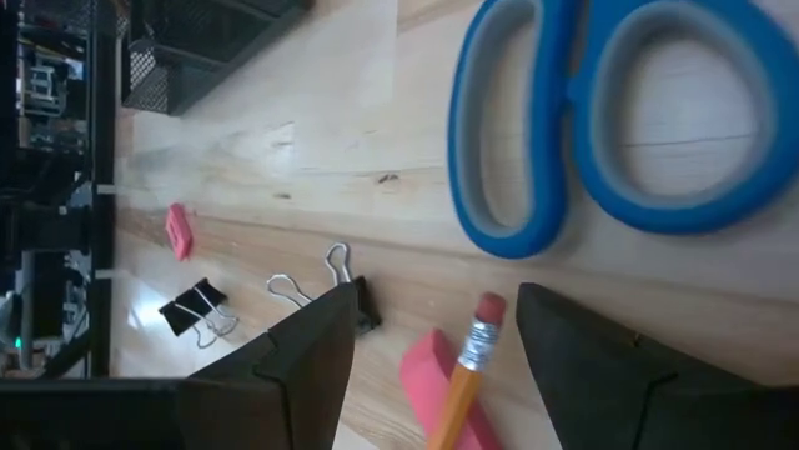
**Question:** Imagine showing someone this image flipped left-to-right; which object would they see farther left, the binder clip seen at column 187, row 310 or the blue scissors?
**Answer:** the blue scissors

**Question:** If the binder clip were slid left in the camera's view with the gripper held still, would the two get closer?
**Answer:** no

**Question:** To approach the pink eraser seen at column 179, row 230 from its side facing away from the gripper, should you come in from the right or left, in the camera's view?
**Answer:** left

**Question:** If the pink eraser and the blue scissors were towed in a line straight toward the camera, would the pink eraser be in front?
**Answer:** no

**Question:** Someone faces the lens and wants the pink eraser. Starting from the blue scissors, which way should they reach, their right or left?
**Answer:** right

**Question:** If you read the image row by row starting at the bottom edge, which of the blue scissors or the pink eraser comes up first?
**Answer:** the pink eraser

